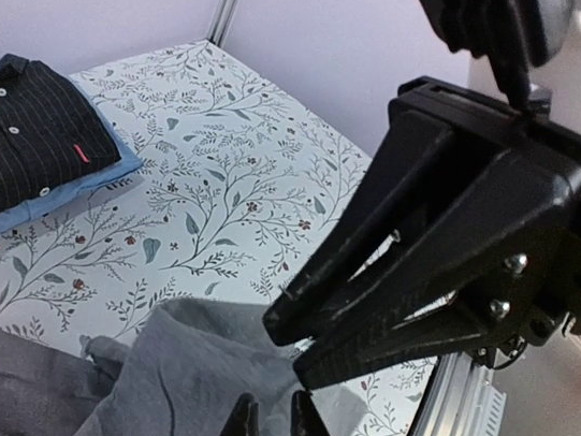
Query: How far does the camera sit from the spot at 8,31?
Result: 353 mm or so.
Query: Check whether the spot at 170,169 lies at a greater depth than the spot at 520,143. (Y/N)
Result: Y
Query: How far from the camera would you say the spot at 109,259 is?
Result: The depth is 347 mm.
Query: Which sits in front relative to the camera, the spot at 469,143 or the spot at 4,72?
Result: The spot at 469,143, it seems.
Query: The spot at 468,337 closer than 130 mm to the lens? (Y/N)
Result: Y
